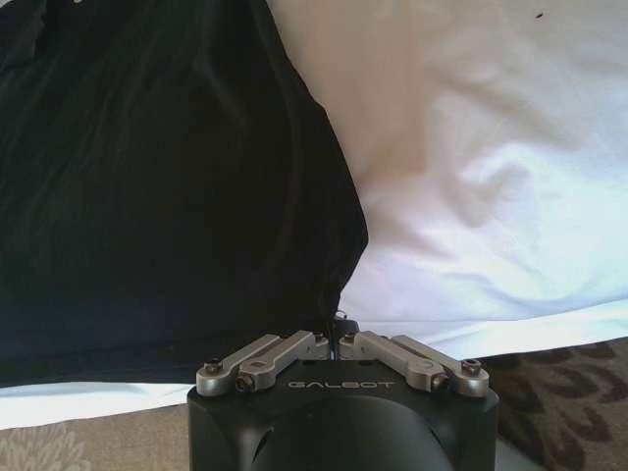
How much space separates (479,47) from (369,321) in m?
0.199

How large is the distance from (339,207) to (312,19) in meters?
0.149

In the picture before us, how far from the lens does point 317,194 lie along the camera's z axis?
0.875 feet

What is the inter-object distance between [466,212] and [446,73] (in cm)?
9.5

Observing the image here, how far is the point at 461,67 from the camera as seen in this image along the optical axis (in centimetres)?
25.1

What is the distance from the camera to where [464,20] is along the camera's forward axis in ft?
0.837

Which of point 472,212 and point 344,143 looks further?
point 344,143

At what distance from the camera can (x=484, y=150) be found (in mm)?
239

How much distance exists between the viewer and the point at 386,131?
26.3 centimetres

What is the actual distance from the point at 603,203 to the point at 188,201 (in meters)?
0.270

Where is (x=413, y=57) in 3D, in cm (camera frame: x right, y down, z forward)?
(7.2, -12.6, 26.3)

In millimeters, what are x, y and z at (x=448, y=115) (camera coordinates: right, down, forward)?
(91, -81, 250)

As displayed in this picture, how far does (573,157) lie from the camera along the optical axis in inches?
8.88

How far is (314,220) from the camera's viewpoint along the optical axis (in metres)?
0.265

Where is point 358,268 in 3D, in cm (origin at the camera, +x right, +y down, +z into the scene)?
(3.4, 2.0, 26.5)

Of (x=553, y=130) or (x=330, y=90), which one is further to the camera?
(x=330, y=90)

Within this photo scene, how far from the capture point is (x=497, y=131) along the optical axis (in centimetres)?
23.8

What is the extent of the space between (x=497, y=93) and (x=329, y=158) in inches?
4.52

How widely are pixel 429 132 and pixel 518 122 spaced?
5.3 centimetres

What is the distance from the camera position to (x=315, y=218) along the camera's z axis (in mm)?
265
